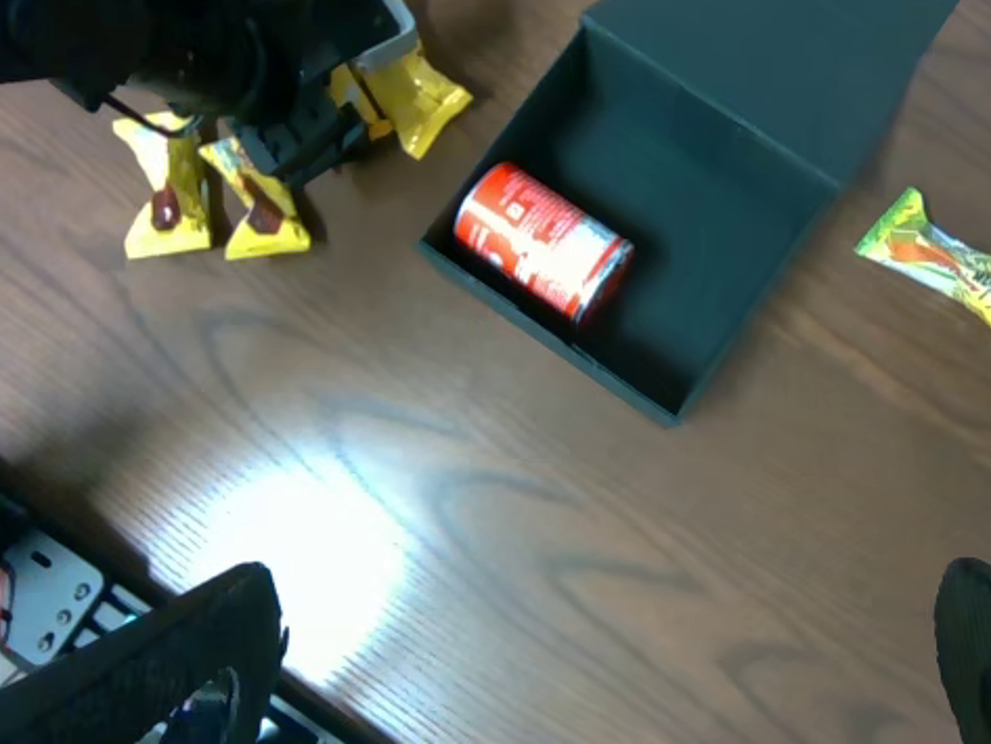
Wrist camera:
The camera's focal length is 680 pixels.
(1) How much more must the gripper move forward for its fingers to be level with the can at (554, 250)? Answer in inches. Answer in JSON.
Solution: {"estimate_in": 13.5}
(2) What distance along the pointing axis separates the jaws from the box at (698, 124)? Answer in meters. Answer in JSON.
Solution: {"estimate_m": 0.406}
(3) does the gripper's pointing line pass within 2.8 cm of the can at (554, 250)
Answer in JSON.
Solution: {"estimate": false}
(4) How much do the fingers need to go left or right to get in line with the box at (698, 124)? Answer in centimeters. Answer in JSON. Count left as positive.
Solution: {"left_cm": -6.5}
